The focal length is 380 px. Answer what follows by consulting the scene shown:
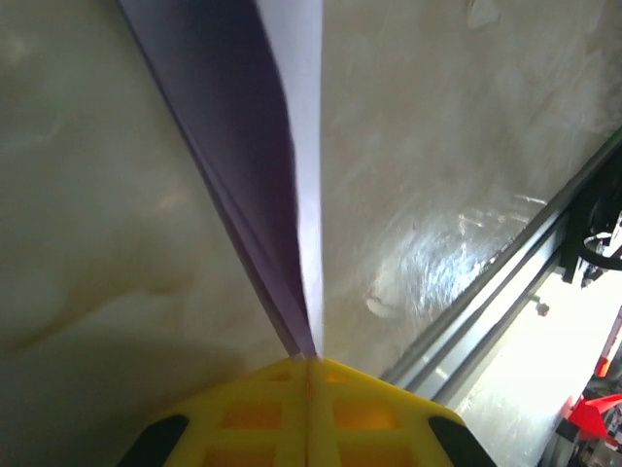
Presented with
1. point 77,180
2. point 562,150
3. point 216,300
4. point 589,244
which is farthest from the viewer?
point 589,244

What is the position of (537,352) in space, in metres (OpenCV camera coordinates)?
(0.187, 0.093, 0.303)

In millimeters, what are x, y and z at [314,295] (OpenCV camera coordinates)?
(2, 14, 91)

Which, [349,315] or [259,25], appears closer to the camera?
[259,25]

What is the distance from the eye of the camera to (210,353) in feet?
0.26

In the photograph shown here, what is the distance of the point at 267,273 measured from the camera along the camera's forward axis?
7.8cm

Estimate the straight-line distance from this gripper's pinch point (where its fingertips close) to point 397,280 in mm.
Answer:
42

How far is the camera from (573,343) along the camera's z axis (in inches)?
16.40

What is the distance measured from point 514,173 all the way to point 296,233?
115 mm

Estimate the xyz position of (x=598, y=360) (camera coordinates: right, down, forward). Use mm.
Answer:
(510, 214, 656)

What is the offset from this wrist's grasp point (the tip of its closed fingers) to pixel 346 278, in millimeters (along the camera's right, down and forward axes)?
(10, -23, 6)

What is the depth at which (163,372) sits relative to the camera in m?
0.07

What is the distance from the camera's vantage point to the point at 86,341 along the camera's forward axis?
2.37 inches

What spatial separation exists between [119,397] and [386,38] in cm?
8.8

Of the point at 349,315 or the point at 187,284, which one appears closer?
the point at 187,284

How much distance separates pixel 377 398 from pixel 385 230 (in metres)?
0.05

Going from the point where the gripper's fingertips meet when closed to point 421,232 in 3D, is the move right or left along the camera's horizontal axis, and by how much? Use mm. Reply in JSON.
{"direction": "right", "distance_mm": 35}

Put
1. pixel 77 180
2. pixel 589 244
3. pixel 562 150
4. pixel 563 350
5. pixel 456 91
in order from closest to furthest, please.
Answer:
pixel 77 180, pixel 456 91, pixel 562 150, pixel 589 244, pixel 563 350

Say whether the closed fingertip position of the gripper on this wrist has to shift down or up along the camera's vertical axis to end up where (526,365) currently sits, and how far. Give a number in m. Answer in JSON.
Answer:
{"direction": "down", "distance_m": 0.064}

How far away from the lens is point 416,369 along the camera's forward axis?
0.15m

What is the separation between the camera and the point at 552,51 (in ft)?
0.45

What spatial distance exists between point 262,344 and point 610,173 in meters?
0.26

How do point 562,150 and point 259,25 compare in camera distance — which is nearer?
point 259,25

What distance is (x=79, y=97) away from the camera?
0.05 metres

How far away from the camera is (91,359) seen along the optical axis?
0.06 metres

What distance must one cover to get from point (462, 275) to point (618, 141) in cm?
18.1

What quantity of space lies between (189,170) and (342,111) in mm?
36
